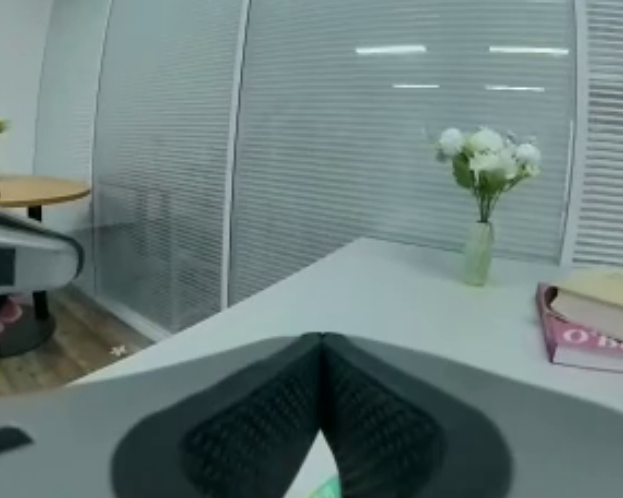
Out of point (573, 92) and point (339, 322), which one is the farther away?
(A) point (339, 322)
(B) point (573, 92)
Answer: (B) point (573, 92)
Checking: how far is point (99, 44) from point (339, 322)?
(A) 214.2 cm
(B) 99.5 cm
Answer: (A) 214.2 cm
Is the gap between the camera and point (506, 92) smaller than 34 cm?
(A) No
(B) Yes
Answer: (A) No
